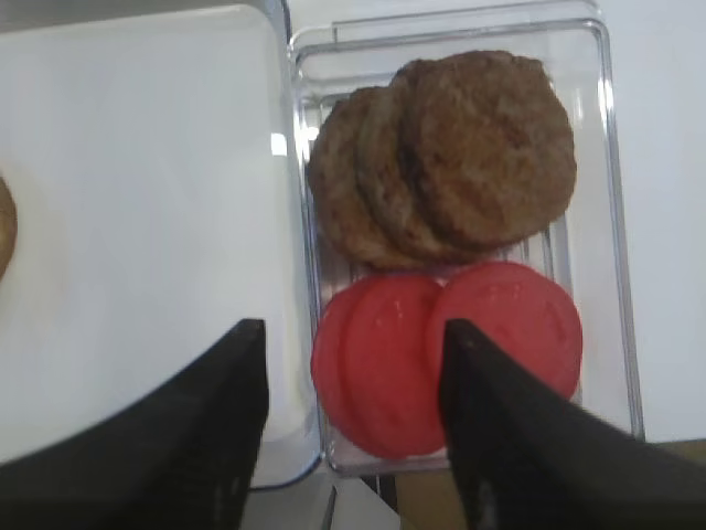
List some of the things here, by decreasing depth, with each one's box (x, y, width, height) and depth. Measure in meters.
1. white cutting board: [0, 7, 318, 479]; 0.278 m
2. brown meat patty: [0, 177, 18, 101]; 0.272 m
3. clear plastic tray: [290, 1, 352, 474]; 0.271 m
4. red tomato slice: [427, 262, 155, 136]; 0.253 m
5. brown meat patty: [403, 52, 174, 195]; 0.226 m
6. red tomato slice: [342, 275, 103, 181]; 0.225 m
7. brown meat patty: [308, 88, 116, 181]; 0.222 m
8. brown meat patty: [357, 61, 122, 203]; 0.216 m
9. red tomato slice: [311, 277, 87, 181]; 0.216 m

